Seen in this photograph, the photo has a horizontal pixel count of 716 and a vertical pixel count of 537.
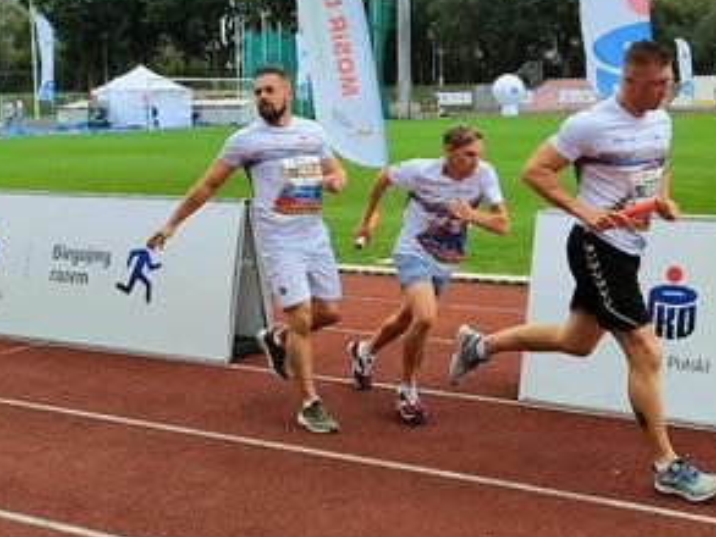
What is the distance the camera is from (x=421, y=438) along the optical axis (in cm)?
660

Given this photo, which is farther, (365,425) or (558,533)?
(365,425)

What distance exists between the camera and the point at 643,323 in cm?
533

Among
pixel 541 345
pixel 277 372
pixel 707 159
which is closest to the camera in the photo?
pixel 541 345

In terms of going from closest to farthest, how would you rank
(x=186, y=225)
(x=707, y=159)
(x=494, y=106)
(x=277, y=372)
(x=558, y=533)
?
(x=558, y=533), (x=277, y=372), (x=186, y=225), (x=707, y=159), (x=494, y=106)

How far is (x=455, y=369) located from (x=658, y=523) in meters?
1.79

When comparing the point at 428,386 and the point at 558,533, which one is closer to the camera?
the point at 558,533

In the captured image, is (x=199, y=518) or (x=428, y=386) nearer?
(x=199, y=518)

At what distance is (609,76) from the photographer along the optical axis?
10.8m

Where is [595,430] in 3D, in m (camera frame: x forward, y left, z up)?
(6.65, -1.35, -0.92)

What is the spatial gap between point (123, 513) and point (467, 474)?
66.0 inches

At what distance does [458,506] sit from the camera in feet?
18.0

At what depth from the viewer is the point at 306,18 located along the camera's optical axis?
1131 cm

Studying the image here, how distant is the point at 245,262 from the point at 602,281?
3.88m

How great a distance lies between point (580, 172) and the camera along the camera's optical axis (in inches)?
211

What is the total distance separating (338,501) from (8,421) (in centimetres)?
260

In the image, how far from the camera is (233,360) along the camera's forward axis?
8575mm

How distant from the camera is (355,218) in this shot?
675 inches

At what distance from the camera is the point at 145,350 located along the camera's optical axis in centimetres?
890

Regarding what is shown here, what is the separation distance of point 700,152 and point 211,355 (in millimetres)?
23050

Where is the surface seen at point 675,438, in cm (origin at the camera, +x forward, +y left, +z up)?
(645, -176, -94)

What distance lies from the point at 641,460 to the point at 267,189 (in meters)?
2.54

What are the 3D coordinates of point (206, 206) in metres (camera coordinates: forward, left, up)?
(8.75, 1.12, 0.47)
